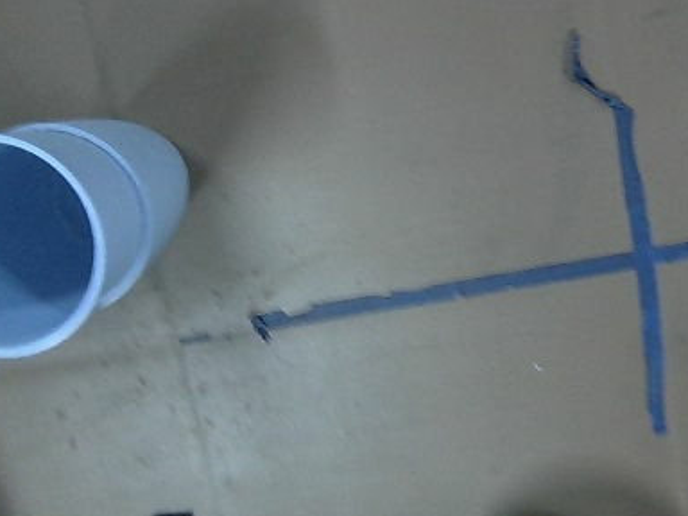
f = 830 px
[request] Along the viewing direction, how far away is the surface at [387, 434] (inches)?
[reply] ~18.0in
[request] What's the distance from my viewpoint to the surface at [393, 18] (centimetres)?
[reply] ~39.5cm
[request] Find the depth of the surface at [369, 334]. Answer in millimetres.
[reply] ~442mm
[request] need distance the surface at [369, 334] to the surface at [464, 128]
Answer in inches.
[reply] ~4.7in
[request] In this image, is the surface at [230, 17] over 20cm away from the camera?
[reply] yes
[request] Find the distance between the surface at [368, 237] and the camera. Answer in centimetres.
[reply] ~42.7cm
